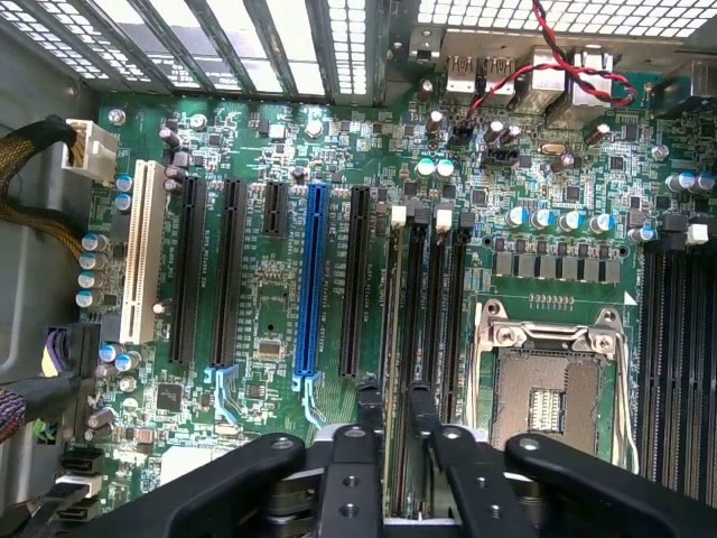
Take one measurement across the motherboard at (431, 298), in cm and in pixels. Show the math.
Real size ≈ 27.3 cm
Edges: (85, 312), (643, 290)
Apparent size = √((643 − 85)² + (312 − 290)²) = 558 px
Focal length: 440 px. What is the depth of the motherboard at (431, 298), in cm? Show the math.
Depth = focal length × real size ÷ apparent size = 440 × 27.3 ÷ 558 = 21.5 cm
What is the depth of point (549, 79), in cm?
18.9
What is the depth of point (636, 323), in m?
0.211
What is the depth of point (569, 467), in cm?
9.0
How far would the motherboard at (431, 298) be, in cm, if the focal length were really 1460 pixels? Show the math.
Depth = focal length × real size ÷ apparent size = 1460 × 27.3 ÷ 558 = 71.4 cm
